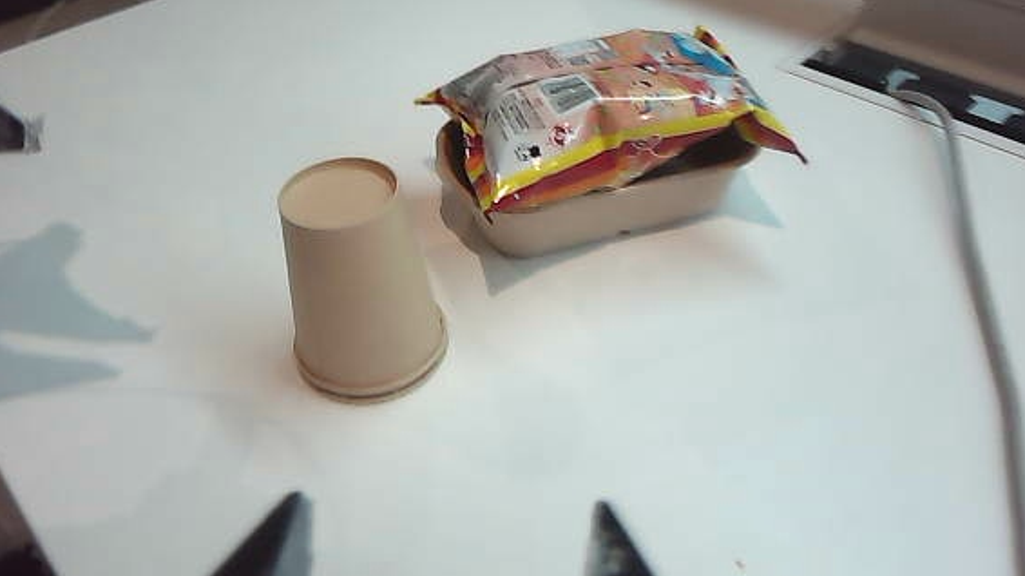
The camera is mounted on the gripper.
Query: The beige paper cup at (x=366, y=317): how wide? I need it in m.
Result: ~0.061 m
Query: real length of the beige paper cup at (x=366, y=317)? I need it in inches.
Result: ~4.5 in
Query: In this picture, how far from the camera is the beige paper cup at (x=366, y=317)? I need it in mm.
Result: ~367 mm
